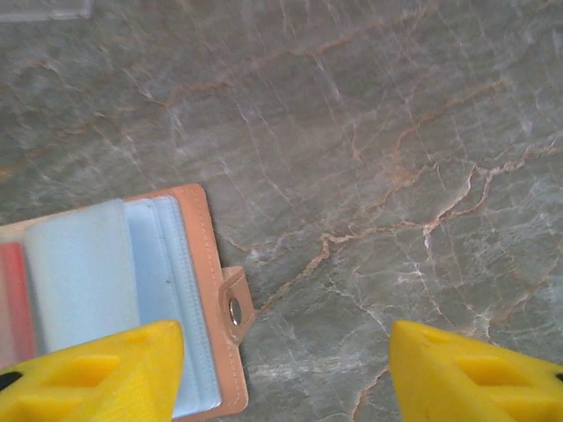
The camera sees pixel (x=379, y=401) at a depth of 159 mm.
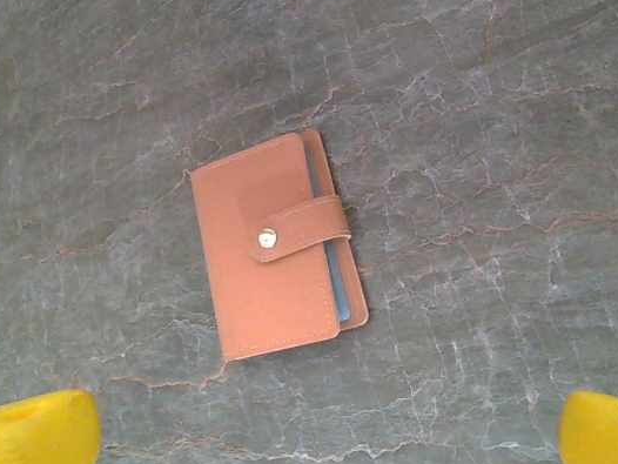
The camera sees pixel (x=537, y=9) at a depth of 200 mm.
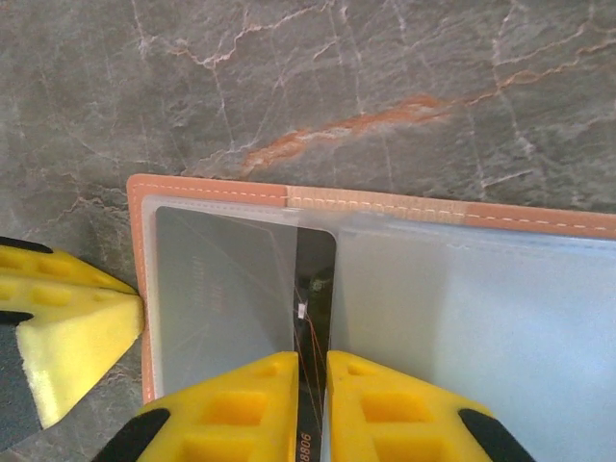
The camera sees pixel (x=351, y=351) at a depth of 101 mm.
